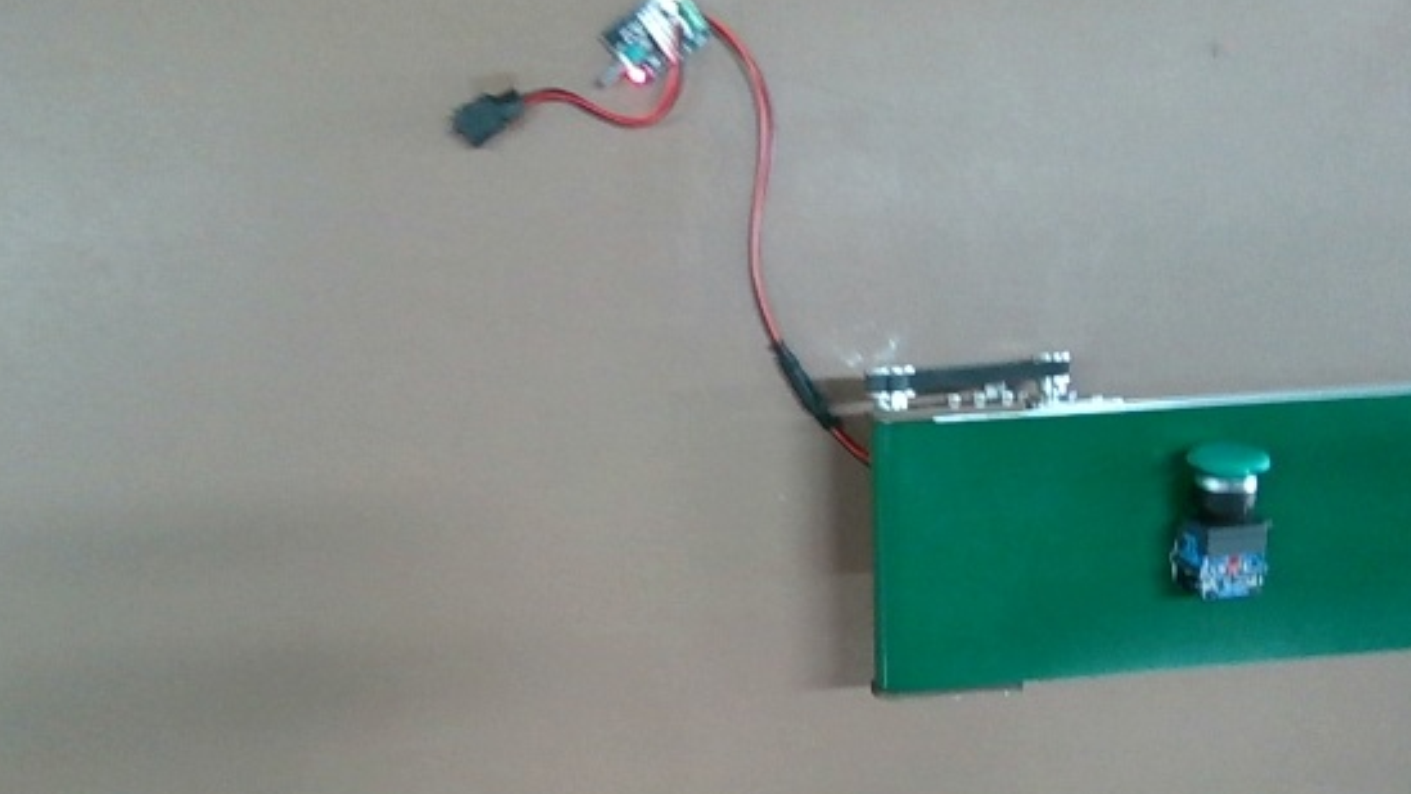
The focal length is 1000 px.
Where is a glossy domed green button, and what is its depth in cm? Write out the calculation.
Position in the image: (1222, 461)
Edges: (1188, 461), (1270, 461)
Apparent size = 1270 − 1188 = 82 px
Real size ≈ 4.4 cm
Distance = focal length × real size ÷ apparent size = 1000 × 4.4 ÷ 82 = 53.7 cm
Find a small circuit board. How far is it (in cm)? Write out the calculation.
Position in the image: (651, 39)
Edges: (611, 67), (695, 4)
Apparent size = √((695 − 611)² + (67 − 4)²) = 105 px
Real size ≈ 5.6 cm
Distance = focal length × real size ÷ apparent size = 1000 × 5.6 ÷ 105 = 53.3 cm
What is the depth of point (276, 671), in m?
0.590
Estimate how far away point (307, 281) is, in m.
0.555
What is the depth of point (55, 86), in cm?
52.9
